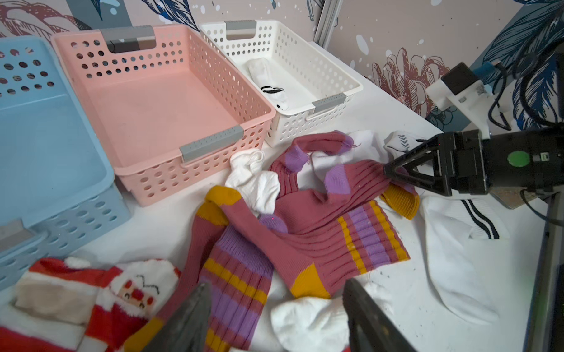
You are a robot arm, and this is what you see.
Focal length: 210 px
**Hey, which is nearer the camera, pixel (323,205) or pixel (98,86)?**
Looks like pixel (323,205).

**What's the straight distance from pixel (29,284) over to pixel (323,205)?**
Looks like 31.9 centimetres.

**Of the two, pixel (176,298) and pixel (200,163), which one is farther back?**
The more distant is pixel (200,163).

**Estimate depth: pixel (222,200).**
It's about 24.1 centimetres away.

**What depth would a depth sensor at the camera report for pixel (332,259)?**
Close to 26.9 centimetres.

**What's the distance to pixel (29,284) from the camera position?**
It's about 18.7 centimetres away.

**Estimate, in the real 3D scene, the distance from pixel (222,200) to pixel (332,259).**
That's roughly 15.3 centimetres.

